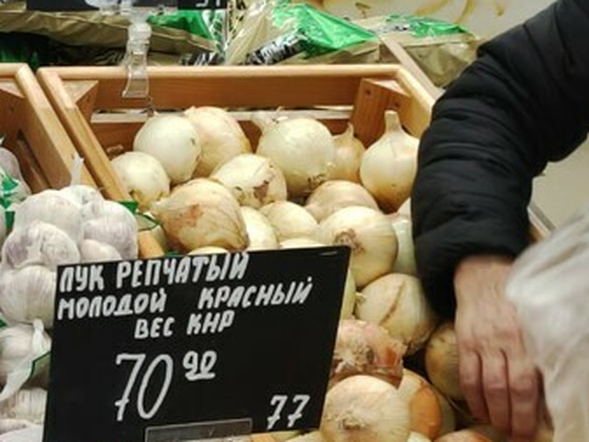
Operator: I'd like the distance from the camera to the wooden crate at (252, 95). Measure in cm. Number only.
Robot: 227.3
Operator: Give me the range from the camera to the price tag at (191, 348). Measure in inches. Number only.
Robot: 61.5
